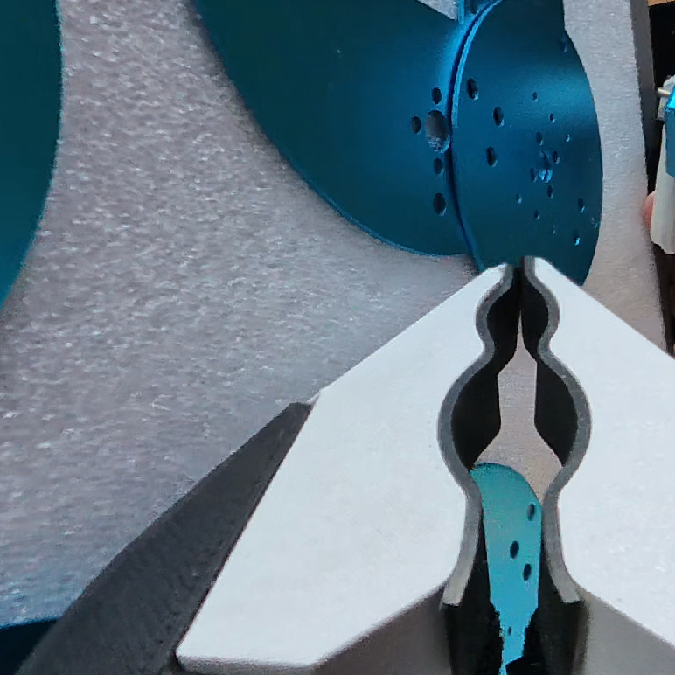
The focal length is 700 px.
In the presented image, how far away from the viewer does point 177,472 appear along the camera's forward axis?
107 millimetres

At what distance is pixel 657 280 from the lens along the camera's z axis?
24.9cm

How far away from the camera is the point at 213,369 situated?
111 mm

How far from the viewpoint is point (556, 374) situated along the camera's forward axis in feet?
0.31
